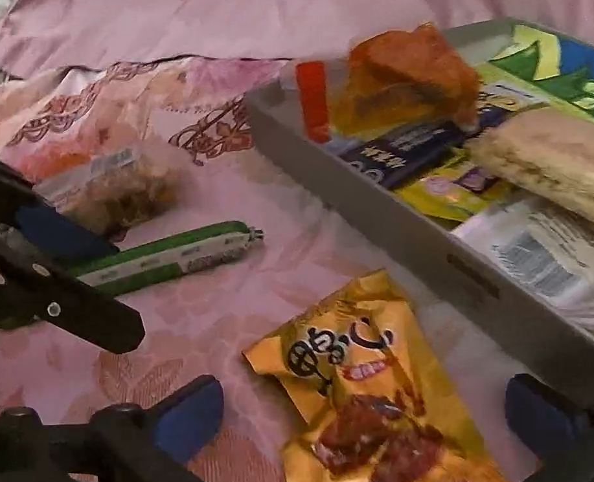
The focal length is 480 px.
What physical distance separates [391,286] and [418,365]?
0.040m

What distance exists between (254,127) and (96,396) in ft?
0.556

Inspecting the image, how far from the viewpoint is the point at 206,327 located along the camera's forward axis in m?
0.185

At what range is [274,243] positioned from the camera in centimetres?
21.6

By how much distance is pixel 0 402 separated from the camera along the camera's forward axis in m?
0.170

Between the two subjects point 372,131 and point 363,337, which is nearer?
point 363,337

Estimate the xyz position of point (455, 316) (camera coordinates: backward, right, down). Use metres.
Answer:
(-0.167, 0.057, 0.027)

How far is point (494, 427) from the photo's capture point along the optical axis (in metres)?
0.130

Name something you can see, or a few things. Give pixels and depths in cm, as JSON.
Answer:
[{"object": "yellow snack packet", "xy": [373, 400], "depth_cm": 12.6}]

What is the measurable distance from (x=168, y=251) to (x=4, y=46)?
1.466 feet

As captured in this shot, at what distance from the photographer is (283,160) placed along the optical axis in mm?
255

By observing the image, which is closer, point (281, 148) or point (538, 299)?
point (538, 299)

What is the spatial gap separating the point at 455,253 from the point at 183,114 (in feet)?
0.780

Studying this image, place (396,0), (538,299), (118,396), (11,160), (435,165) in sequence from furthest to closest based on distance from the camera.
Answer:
(396,0) > (11,160) > (435,165) > (118,396) > (538,299)

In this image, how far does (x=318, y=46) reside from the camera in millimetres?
384

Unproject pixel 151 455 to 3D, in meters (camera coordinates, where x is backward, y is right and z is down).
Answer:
(-0.072, -0.025, 0.035)

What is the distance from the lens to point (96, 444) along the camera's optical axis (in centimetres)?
7.8

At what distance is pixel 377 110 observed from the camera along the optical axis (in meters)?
0.251
